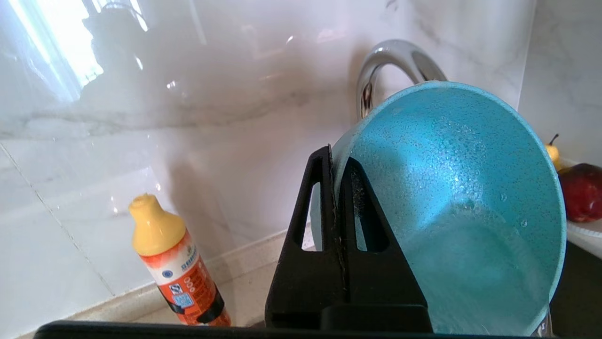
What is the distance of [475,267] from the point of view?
153 millimetres

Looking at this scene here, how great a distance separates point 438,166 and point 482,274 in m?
0.06

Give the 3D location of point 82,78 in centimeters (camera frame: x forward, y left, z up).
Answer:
(35.3, 25.4, 11.1)

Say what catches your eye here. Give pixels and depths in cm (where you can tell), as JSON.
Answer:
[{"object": "chrome faucet", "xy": [385, 61]}, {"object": "small teal-blue bowl", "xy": [461, 197], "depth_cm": 17.0}, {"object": "orange detergent bottle", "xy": [177, 273], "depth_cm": 34.9}]

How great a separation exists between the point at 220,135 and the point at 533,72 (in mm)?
591

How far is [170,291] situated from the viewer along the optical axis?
0.36 m

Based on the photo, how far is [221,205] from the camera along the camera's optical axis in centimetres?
47.6

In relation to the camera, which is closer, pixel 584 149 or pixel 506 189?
pixel 506 189

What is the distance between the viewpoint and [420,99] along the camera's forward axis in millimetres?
141

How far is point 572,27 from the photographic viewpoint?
1.617 ft

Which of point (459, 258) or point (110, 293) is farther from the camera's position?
point (110, 293)

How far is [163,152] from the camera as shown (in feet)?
1.37

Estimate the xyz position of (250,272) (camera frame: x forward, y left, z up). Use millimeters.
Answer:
(526, 85, -171)

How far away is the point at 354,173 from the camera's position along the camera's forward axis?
0.12 metres

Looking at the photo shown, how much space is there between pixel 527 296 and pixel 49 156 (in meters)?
0.49

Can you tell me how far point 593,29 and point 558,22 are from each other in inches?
2.12

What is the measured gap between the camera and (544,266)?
0.13 meters

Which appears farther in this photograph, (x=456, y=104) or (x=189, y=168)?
(x=189, y=168)
